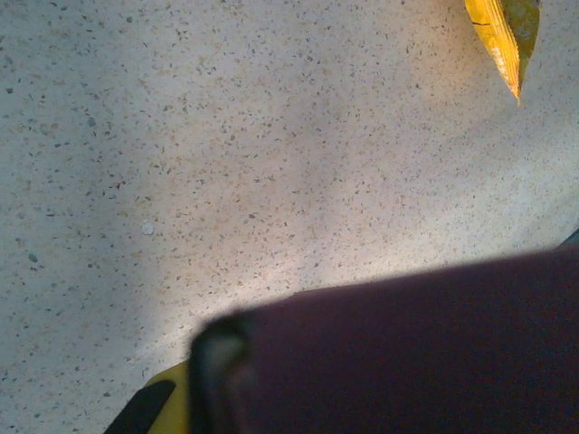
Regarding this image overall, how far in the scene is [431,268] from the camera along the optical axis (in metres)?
0.368

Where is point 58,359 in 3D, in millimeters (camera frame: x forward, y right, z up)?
(218, -145, -89)

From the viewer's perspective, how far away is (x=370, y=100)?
292 millimetres

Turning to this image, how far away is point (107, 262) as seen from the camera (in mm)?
221

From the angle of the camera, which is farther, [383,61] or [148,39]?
[383,61]

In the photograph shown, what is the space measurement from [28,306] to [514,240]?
0.490m

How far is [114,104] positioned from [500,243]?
16.85 inches

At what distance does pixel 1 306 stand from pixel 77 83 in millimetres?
134

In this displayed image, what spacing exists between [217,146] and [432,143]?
0.688ft

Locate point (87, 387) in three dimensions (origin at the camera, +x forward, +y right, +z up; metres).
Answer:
(0.229, -0.133, -0.112)

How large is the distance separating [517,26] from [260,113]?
0.823 ft

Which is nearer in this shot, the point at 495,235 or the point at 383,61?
the point at 383,61

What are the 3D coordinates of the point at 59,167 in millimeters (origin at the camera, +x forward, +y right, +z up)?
(199, -132, 28)

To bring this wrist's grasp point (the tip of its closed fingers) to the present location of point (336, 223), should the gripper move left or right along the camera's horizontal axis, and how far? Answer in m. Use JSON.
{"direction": "right", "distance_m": 0.038}

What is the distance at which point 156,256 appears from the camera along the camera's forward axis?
234 millimetres

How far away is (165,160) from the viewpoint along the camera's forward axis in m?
0.226

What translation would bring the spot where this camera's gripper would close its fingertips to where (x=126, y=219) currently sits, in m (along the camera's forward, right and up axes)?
(0.128, -0.104, 0.033)

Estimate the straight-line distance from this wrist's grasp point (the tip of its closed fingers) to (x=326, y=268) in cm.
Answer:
21.3

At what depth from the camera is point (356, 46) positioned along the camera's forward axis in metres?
0.276

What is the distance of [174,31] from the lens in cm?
21.4

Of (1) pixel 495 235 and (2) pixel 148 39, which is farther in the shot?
(1) pixel 495 235

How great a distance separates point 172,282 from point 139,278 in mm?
21

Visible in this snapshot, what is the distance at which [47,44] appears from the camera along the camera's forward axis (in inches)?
7.34

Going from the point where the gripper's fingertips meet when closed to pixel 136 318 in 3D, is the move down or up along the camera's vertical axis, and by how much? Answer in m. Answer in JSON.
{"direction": "down", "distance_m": 0.035}

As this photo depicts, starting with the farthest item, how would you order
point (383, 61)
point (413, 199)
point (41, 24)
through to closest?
1. point (413, 199)
2. point (383, 61)
3. point (41, 24)

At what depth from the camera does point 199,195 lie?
24.0cm

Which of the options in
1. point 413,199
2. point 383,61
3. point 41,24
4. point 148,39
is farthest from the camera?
point 413,199
